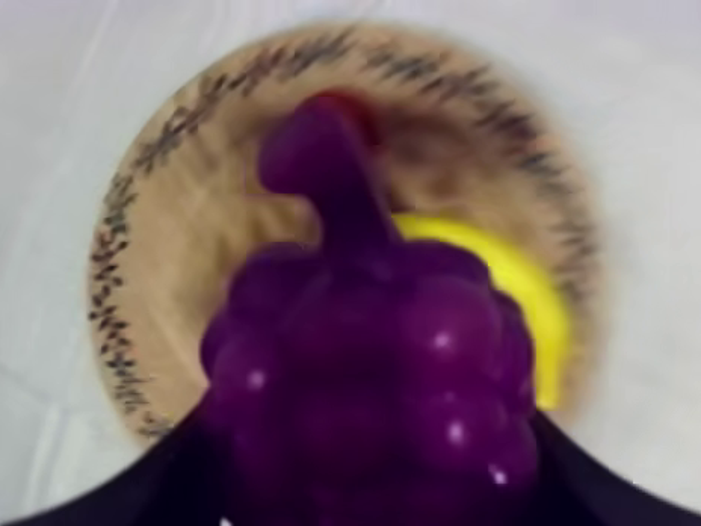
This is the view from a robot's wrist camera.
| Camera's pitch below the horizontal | 81° |
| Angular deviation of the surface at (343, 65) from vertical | 83° |
